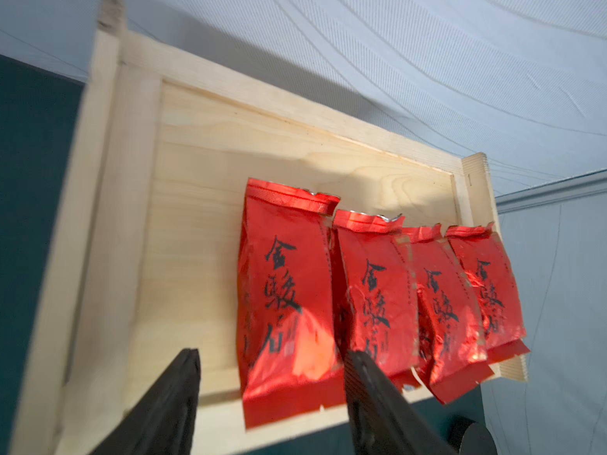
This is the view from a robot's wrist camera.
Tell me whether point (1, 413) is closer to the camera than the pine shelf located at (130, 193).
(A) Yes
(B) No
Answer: (B)
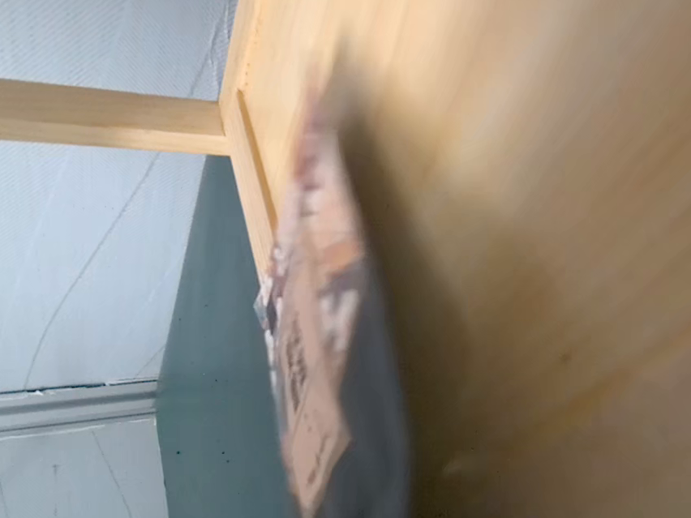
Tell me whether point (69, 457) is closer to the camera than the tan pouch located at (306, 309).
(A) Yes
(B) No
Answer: (B)
